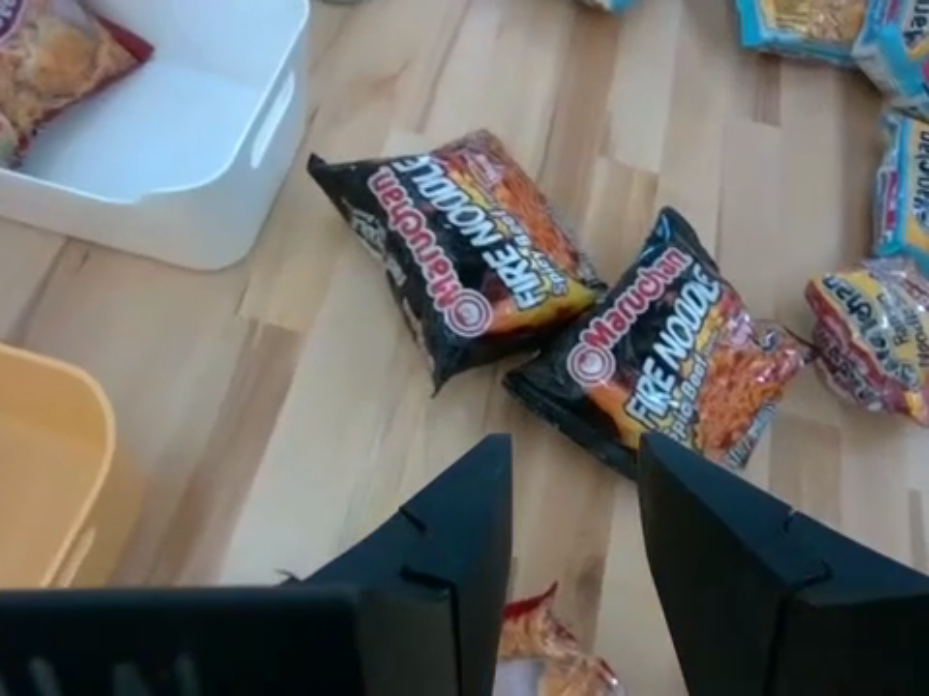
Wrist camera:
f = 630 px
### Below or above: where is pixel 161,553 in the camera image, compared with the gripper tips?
In the camera image, pixel 161,553 is below the gripper tips.

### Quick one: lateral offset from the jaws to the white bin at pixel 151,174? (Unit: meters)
0.208 meters left or so.

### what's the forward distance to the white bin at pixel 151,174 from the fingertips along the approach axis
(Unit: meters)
0.252 meters forward.

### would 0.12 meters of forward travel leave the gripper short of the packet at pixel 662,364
Yes

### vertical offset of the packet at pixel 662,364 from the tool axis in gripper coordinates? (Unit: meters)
It's 0.058 meters down in the gripper's frame.

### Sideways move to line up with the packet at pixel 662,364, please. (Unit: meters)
Approximately 0.063 meters right.

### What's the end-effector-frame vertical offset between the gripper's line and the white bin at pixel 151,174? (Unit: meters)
Just 0.033 meters up.

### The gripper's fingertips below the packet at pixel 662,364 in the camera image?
Yes.

